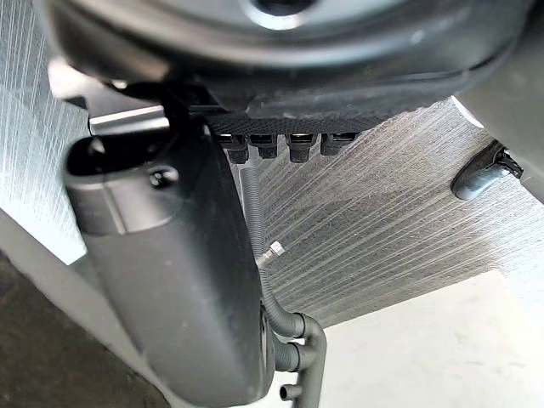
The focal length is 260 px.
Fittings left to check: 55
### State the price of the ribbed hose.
Can't tell from the photo

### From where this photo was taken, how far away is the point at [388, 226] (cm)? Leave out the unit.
70.4

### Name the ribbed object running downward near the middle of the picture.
A grey corrugated hose

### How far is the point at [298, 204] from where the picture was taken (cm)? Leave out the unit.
75.6

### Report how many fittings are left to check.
55 fittings

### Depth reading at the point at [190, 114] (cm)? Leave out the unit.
6.5

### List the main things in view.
Black gripper or camera parts, grey pipes and hose, a streaked grey surface, a pale surface

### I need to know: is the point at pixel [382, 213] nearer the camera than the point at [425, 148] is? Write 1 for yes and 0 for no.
0

